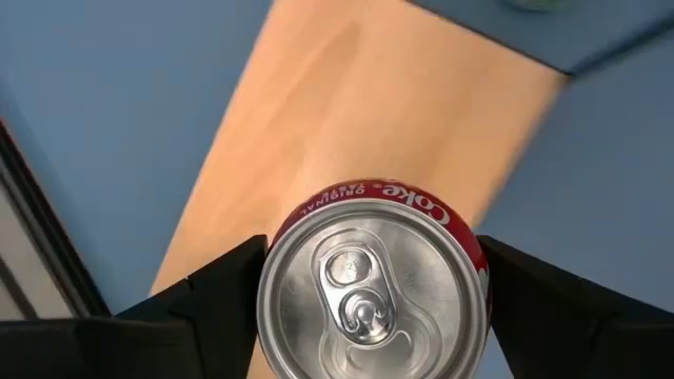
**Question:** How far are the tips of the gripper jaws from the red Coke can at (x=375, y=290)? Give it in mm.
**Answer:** About 21 mm.

